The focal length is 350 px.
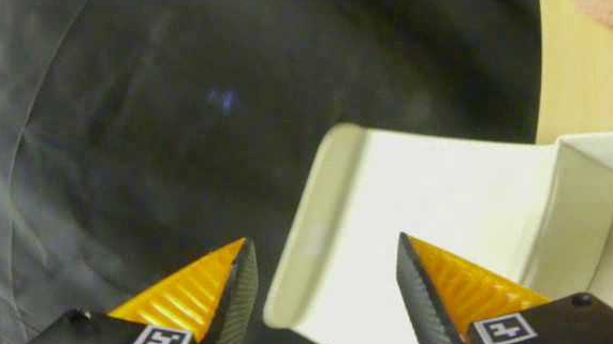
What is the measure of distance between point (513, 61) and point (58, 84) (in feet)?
2.306

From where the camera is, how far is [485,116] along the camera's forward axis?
0.511 metres

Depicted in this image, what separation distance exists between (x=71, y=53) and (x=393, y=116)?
44.4 centimetres

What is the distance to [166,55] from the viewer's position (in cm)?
38.5

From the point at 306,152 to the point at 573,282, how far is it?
350 mm

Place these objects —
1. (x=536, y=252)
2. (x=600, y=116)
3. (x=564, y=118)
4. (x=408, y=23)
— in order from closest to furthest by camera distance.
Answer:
(x=536, y=252) → (x=600, y=116) → (x=564, y=118) → (x=408, y=23)

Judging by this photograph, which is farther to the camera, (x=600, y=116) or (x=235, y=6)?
(x=235, y=6)

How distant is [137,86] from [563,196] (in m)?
0.447

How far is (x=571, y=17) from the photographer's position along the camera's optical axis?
0.326 metres

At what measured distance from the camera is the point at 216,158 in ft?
1.378

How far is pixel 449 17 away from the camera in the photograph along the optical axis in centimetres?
46.6

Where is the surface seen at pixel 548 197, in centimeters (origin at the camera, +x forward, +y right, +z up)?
(19.7, 15.9, -2.8)

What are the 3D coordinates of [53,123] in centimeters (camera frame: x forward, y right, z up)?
(35.6, -31.8, 5.0)

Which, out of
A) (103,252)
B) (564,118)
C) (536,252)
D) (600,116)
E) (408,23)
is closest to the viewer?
(536,252)

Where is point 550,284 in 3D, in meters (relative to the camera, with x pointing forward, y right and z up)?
(0.212, 0.181, -0.112)

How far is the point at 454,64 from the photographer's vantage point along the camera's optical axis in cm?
48.4

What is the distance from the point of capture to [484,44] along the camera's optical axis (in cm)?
49.1

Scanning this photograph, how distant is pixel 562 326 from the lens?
6.5 cm

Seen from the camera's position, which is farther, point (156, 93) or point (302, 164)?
point (302, 164)

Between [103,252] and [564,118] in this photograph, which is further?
[103,252]

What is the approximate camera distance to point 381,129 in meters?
0.469

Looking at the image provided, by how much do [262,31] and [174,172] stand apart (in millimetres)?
229

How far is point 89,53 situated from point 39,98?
0.097 m
